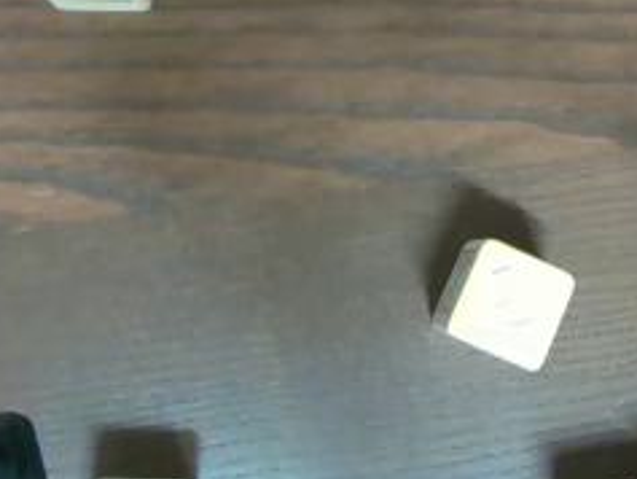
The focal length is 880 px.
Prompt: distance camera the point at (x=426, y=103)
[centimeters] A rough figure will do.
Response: The depth is 28 centimeters.

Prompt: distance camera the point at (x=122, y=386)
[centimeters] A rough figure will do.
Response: The depth is 28 centimeters.

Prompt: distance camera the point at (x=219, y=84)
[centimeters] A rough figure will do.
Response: The depth is 28 centimeters.

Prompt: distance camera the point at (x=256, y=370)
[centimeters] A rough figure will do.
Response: The depth is 28 centimeters.

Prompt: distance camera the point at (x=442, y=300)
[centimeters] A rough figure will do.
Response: The depth is 27 centimeters.

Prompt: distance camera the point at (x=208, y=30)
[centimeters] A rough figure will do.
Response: The depth is 28 centimeters.

